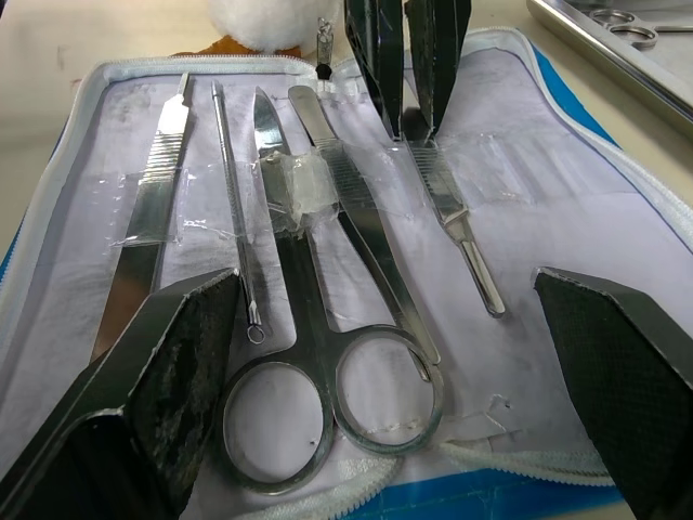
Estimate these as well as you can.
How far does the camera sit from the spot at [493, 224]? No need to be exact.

Around 12 cm.

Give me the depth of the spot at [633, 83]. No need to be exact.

Around 17 cm.

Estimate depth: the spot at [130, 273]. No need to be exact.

Around 10 cm.

